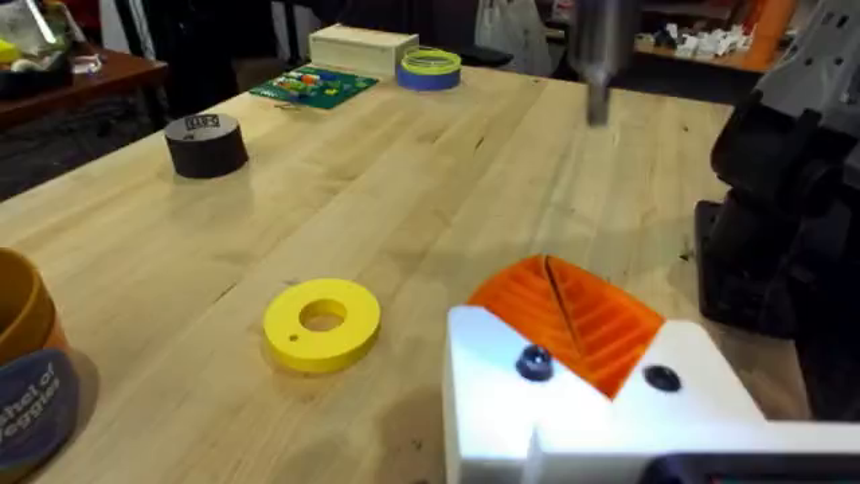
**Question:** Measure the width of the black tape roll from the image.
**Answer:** 8.1 cm

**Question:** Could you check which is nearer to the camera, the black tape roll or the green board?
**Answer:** the black tape roll

